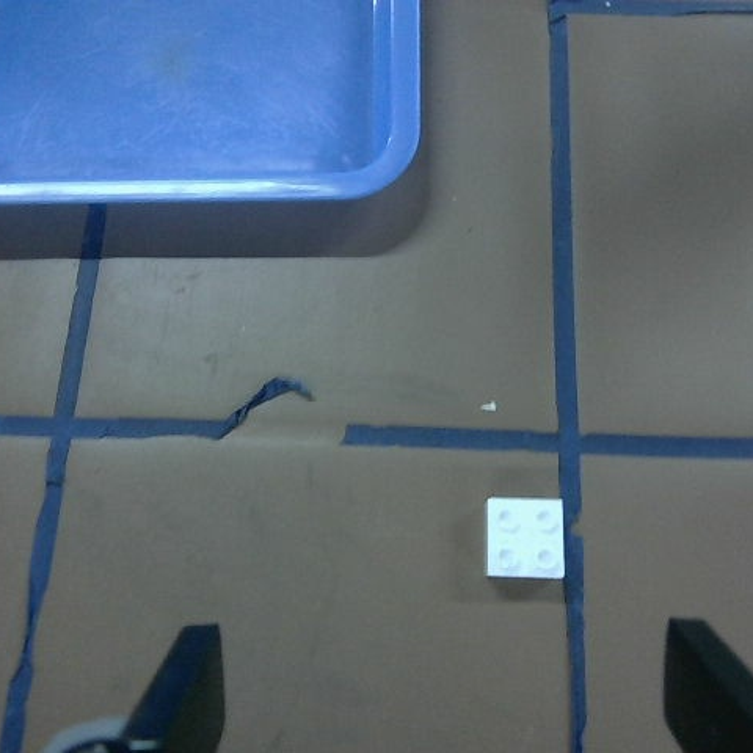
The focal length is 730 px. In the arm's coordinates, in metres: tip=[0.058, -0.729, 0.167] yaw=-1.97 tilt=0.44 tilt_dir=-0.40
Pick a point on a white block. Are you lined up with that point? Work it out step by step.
White block: pixel (524, 524)
Going straight down, the gripper lands at: (418, 634)
Error right in the picture ≈ 0.044 m
Error up in the picture ≈ 0.042 m
Picture right, in the arm's axes = (cos(yaw), sin(yaw)) = (cos(-1.97), sin(-1.97)) = (-0.389, -0.921)
Picture up, in the arm's axes = (-sin(yaw), cos(yaw)) = (0.921, -0.389)
Move = error right × picture right + error up × picture up = 0.044 × (-0.389, -0.921) + 0.042 × (0.921, -0.389) = (0.022, -0.057) m
Target = tip + move = (0.058, -0.729) + (0.022, -0.057) = (0.080, -0.786) m
Length of the move = √(0.022² + (-0.057)²) = 0.061 m
Lined up (within 0.02 m)? 0.061 ≥ 0.02, so no
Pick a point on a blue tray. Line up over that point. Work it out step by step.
Blue tray: pixel (32, 101)
Going straight down, the gripper lands at: (418, 634)
Error right in the picture ≈ -0.200 m
Error up in the picture ≈ 0.277 m
Picture right, in the arm's axes = (cos(yaw), sin(yaw)) = (cos(-1.97), sin(-1.97)) = (-0.389, -0.921)
Picture up, in the arm's axes = (-sin(yaw), cos(yaw)) = (0.921, -0.389)
Move = error right × picture right + error up × picture up = -0.200 × (-0.389, -0.921) + 0.277 × (0.921, -0.389) = (0.333, 0.076) m
Target = tip + move = (0.058, -0.729) + (0.333, 0.076) = (0.391, -0.653) m
Length of the move = √(0.333² + 0.076²) = 0.342 m
Lined up already (within 0.02 m)? 0.342 ≥ 0.02, so no
